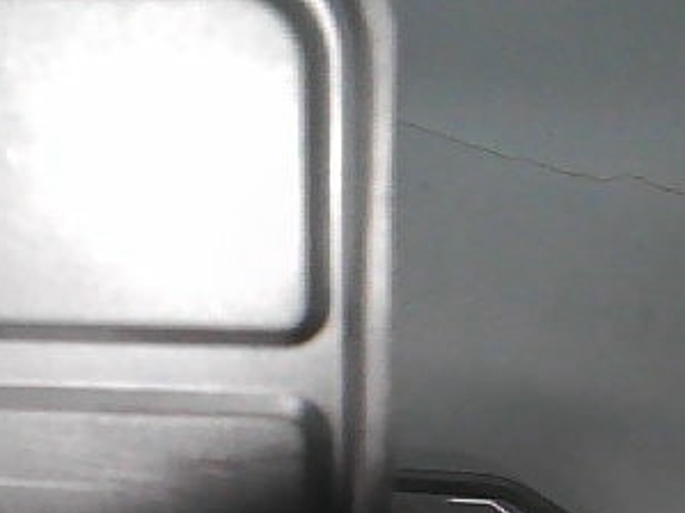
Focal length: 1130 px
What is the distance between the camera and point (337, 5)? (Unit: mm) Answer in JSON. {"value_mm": 119}
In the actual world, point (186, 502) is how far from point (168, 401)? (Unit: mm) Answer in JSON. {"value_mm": 12}
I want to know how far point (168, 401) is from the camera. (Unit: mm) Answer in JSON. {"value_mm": 127}
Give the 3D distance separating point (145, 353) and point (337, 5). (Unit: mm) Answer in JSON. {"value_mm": 43}
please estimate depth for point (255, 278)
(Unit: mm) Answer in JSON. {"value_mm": 125}
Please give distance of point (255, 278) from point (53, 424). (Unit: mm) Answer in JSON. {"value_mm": 29}
